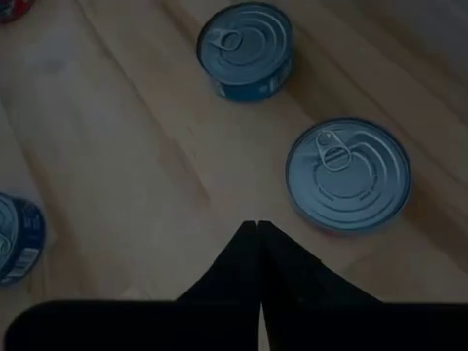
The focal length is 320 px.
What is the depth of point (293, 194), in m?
0.23
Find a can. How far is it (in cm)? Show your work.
Pixel: (245, 43)
Edge pixels: (197, 52), (292, 52)
Span in pixels = 292 - 197 = 95 px
Physical span ≈ 8.3 cm
Depth = focal length * physical span / span in pixels = 320 * 8.3 / 95 = 28.0 cm
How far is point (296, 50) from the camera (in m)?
0.30
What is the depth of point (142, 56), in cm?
33.5
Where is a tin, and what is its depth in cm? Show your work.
Pixel: (348, 175)
Edge pixels: (286, 174), (410, 174)
Span in pixels = 410 - 286 = 124 px
Physical span ≈ 8.4 cm
Depth = focal length * physical span / span in pixels = 320 * 8.4 / 124 = 21.7 cm
